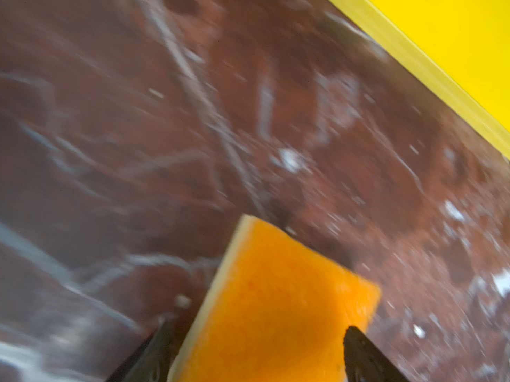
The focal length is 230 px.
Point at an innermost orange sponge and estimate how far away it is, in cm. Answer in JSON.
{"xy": [259, 362], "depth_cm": 9.7}
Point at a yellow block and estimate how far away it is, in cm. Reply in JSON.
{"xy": [500, 55], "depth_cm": 13.8}
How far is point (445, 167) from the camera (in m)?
0.143
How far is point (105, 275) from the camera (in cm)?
9.5
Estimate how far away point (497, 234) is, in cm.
15.7
